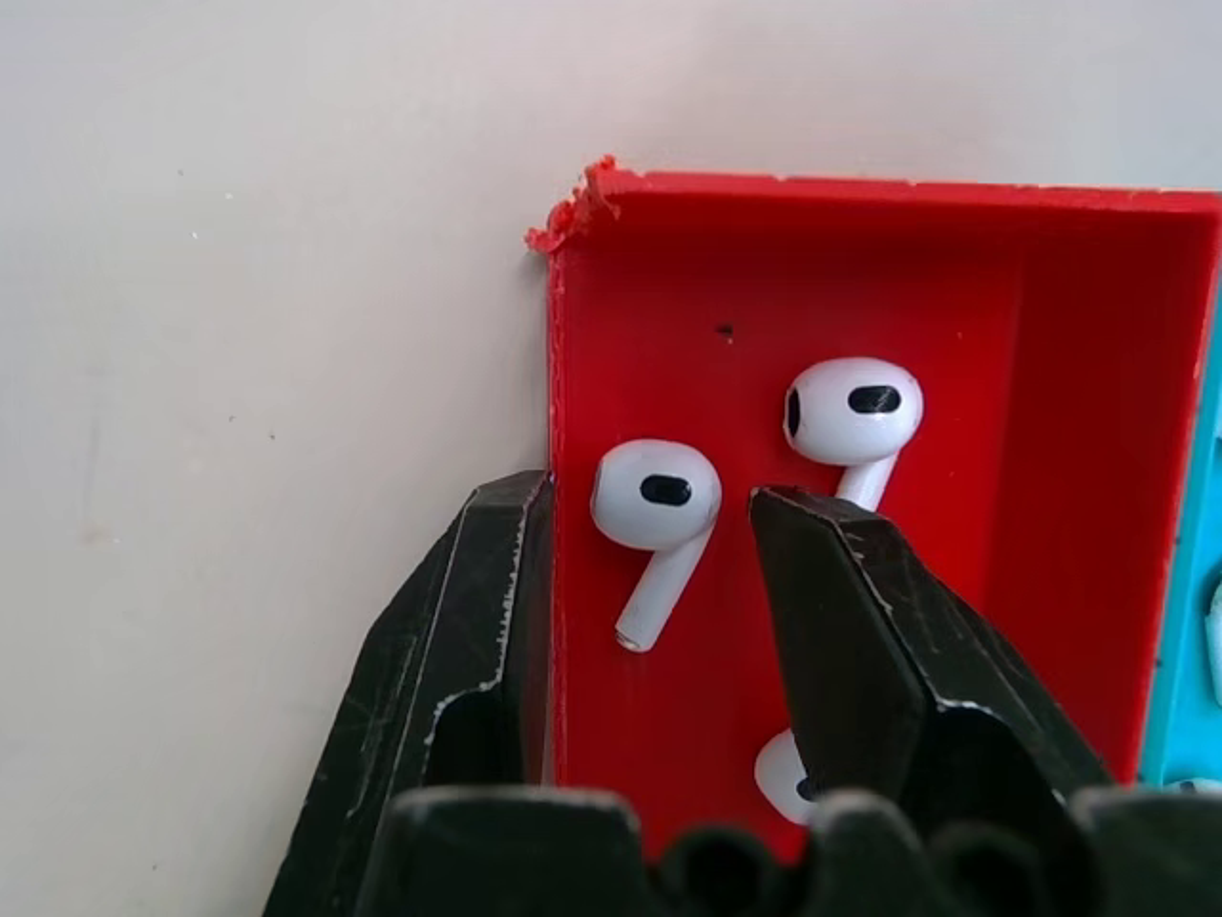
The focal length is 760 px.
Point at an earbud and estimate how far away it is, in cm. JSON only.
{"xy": [655, 501], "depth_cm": 9.9}
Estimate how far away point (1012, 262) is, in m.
0.109
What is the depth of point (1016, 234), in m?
0.098
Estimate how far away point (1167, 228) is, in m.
0.086
